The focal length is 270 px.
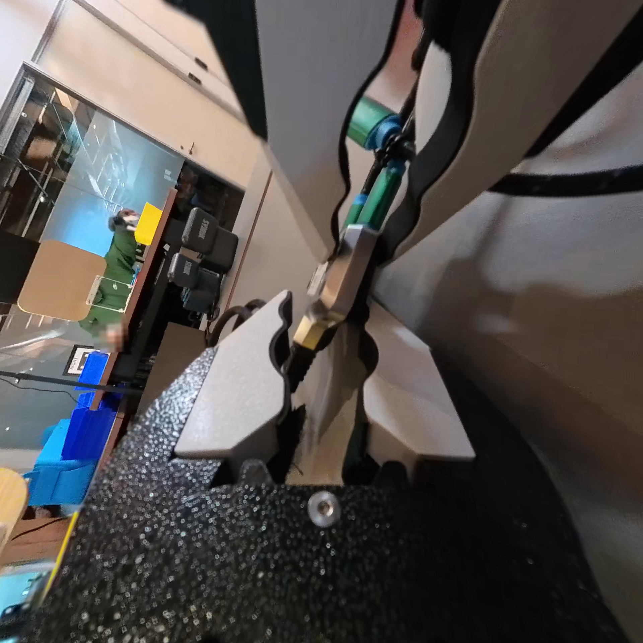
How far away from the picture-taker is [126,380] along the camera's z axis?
1.42m

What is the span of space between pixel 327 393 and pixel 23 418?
4152 mm

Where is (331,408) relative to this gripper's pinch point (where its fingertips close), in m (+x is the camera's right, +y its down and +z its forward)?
(0.006, 0.068, 0.013)

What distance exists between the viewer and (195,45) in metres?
3.50

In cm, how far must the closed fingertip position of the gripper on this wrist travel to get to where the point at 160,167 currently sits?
426.2

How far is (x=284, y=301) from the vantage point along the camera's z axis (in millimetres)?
122

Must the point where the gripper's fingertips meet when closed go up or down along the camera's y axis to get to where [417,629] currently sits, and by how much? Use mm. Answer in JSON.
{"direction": "down", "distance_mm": 58}

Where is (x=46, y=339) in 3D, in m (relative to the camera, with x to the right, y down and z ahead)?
(-2.925, 0.187, 2.864)

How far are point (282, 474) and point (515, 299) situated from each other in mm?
168

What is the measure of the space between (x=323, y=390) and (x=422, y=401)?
10.7 cm

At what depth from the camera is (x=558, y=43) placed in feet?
0.17

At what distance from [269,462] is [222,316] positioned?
190 mm

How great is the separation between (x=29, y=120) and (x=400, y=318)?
176.15 inches

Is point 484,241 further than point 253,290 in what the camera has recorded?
No

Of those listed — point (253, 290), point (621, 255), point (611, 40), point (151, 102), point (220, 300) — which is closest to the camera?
point (611, 40)

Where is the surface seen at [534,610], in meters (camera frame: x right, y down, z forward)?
(0.031, 0.042, 0.039)

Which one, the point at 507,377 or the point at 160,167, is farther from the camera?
the point at 160,167

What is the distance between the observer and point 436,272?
0.13m

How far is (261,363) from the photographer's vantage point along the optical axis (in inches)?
3.45

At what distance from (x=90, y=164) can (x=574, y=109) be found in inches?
169.34

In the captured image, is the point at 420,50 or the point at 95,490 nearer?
the point at 95,490

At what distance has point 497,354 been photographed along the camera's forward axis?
100 mm

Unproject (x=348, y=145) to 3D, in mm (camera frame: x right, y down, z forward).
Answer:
(25, -164, 252)

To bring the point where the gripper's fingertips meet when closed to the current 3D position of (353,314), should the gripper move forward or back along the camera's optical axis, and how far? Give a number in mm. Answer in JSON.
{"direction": "back", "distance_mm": 26}

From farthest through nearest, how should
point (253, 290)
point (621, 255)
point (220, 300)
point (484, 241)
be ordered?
point (220, 300) → point (253, 290) → point (484, 241) → point (621, 255)

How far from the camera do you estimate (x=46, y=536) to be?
1.89 metres

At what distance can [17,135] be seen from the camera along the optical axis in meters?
2.70
